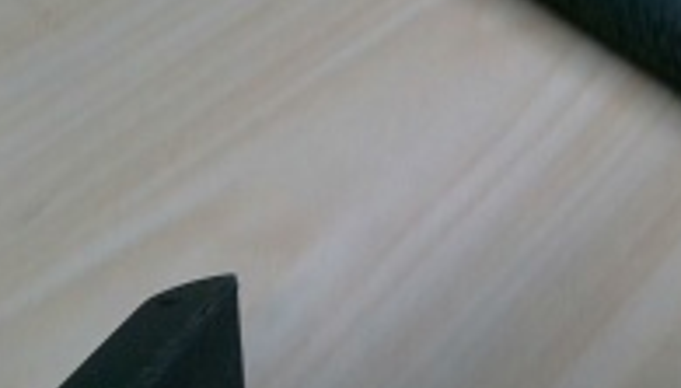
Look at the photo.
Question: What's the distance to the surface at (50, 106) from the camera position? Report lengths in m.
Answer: 0.166m or so.

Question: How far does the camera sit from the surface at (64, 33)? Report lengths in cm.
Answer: Close to 17.9cm.

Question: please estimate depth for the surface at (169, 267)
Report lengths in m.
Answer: Looks like 0.139m.

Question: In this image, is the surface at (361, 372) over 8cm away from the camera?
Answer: Yes

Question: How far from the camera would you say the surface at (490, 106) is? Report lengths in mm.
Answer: The surface at (490, 106) sits about 153mm away.

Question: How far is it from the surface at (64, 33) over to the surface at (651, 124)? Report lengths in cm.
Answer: I'd say 12.7cm.

